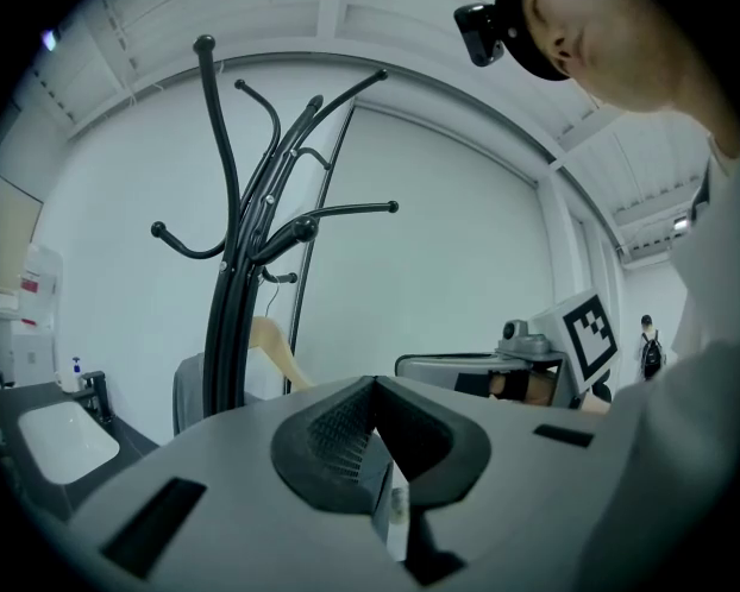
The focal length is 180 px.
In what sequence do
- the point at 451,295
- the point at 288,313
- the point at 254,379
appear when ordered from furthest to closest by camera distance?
1. the point at 451,295
2. the point at 288,313
3. the point at 254,379

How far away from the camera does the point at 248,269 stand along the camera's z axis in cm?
19.5

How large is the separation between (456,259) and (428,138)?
0.81m

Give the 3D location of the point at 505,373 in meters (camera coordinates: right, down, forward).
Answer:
(0.105, 0.061, 0.114)

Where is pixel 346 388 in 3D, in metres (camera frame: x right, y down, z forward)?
(-0.013, 0.050, 0.091)

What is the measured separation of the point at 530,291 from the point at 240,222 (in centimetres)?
134.1

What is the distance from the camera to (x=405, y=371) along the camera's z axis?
14.4cm

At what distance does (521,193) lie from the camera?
39.33 inches

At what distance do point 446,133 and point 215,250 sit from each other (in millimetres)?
1398

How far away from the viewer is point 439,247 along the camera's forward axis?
772 millimetres

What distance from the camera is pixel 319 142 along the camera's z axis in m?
0.52

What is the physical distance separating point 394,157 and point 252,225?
2.978 ft

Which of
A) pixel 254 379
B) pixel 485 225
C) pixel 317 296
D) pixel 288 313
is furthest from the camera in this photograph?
pixel 485 225

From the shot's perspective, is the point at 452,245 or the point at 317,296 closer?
the point at 317,296

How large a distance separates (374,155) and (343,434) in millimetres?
1042

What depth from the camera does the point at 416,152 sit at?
823 millimetres

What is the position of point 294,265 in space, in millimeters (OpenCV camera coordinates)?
(-243, -98, 550)

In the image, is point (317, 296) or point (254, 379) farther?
point (317, 296)

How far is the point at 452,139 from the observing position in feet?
2.96

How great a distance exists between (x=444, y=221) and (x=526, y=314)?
2.417 ft

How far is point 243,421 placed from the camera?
5.1cm

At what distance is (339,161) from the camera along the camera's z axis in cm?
72.4

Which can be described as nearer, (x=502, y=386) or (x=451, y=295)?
(x=502, y=386)
